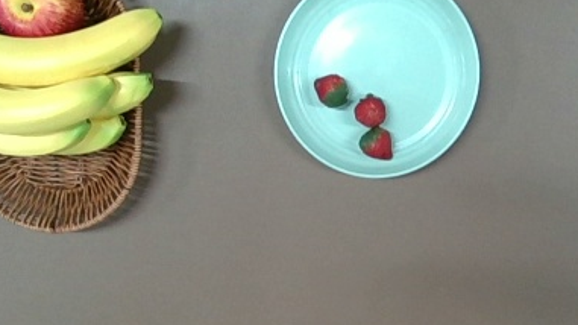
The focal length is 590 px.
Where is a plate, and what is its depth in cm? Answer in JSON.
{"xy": [381, 28], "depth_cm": 57.4}
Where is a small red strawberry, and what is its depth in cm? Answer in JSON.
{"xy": [331, 85], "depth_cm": 56.3}
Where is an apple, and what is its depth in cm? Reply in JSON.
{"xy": [34, 2], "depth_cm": 51.4}
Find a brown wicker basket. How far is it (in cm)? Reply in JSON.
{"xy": [41, 192], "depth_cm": 62.0}
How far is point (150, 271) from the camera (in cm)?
65.0
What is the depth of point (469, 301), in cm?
64.7
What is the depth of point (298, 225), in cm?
63.1
